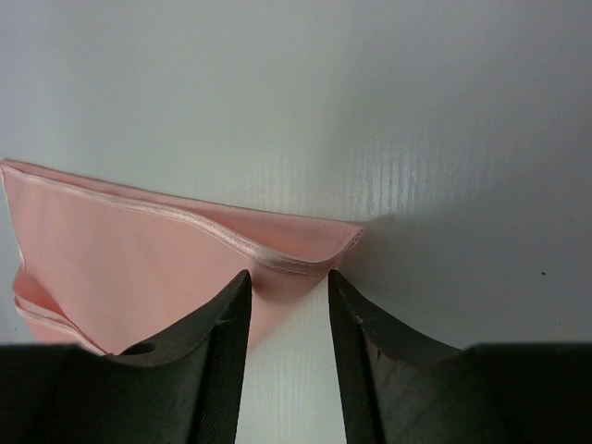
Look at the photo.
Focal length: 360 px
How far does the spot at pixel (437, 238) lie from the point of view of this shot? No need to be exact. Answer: 12cm
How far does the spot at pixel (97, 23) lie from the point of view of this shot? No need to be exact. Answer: 22cm
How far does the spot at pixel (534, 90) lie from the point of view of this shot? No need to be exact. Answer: 10cm
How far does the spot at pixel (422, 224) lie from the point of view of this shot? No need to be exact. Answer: 12cm
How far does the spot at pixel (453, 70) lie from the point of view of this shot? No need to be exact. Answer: 11cm
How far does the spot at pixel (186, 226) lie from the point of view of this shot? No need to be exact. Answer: 21cm
